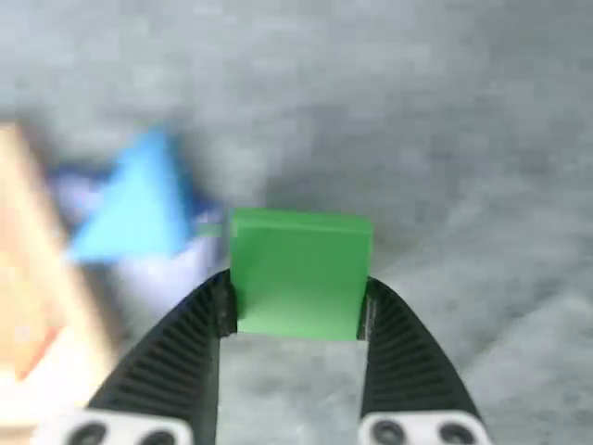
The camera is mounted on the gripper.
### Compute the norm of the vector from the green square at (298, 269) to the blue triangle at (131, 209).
Close to 47 millimetres.

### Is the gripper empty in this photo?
No, the gripper is not empty.

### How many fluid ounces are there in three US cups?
There are 24 US fluid ounces in three US cups.

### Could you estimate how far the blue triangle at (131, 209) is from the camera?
Maybe 110 millimetres.

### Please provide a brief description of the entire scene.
A gripper with two dark fingers holds a green block above a mottled grey surface. To the left of the block is a blurred blue triangular object, and part of a light wooden-coloured object is visible at the left edge of the photo.

